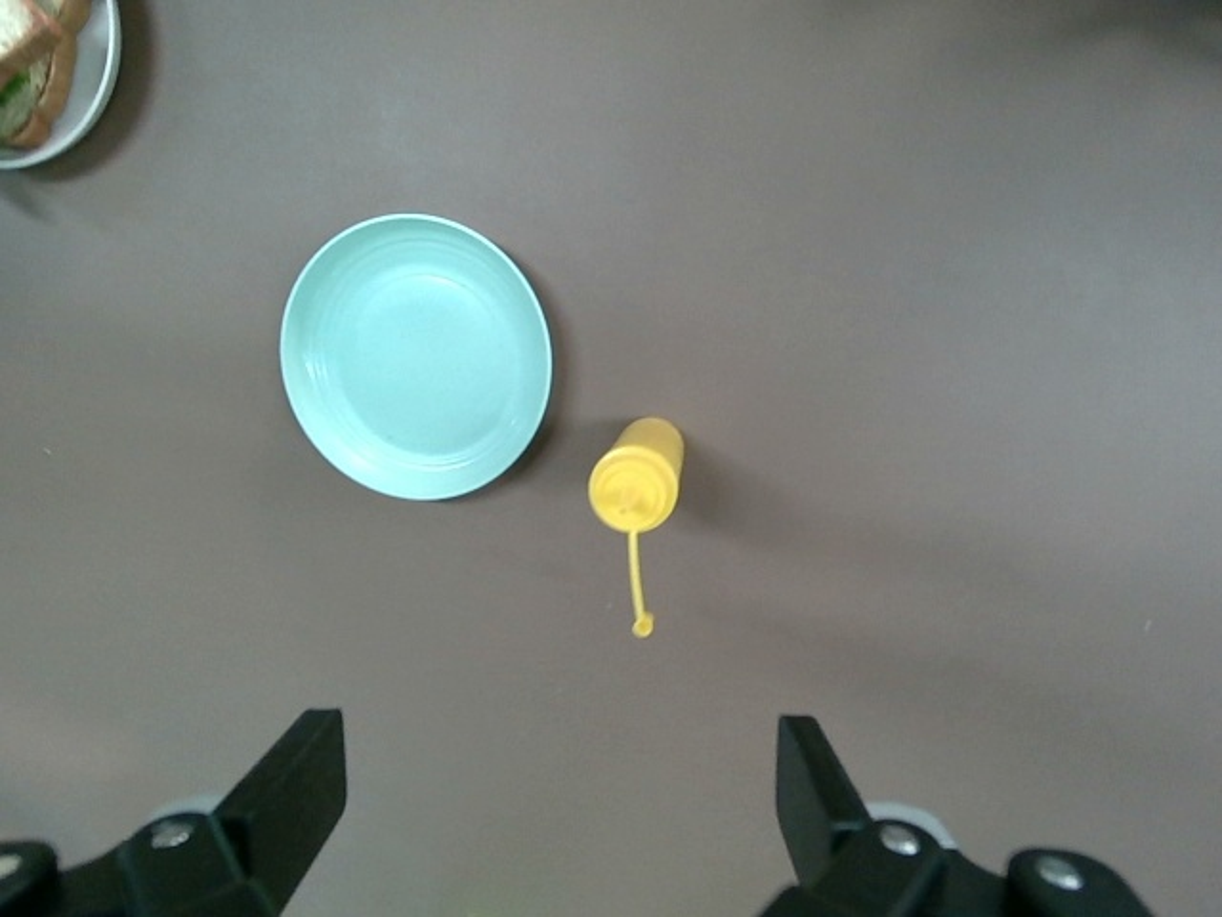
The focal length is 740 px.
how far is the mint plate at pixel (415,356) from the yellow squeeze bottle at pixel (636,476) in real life 230 mm
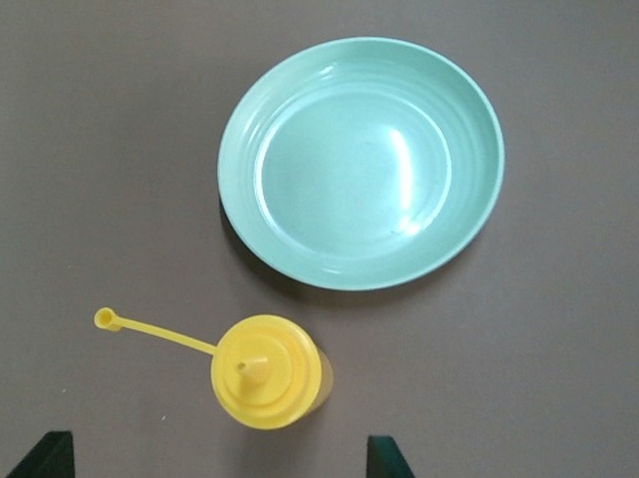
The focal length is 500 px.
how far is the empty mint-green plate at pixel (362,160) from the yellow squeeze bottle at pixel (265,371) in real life 227 mm
